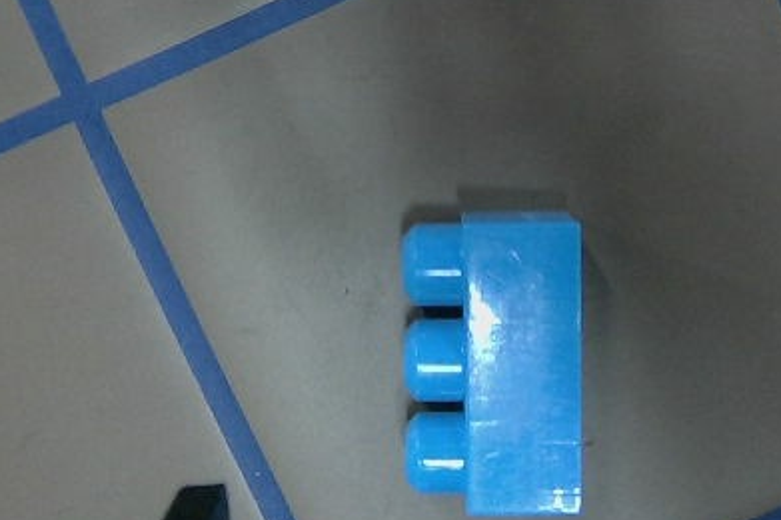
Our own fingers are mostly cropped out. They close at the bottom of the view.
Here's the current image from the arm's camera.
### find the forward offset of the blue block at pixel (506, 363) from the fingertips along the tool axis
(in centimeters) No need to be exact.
13

